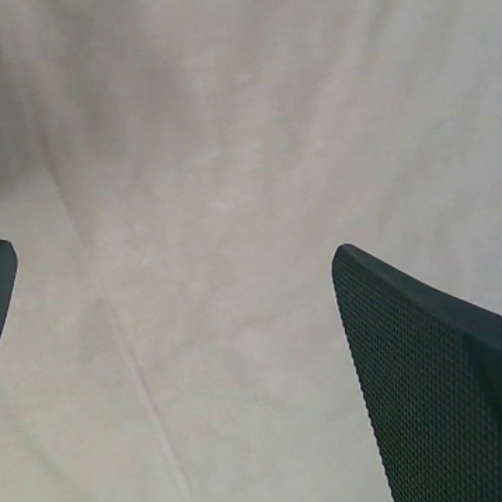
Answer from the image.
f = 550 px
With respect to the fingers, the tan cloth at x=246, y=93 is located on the right.
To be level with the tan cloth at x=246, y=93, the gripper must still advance 7.8 cm.
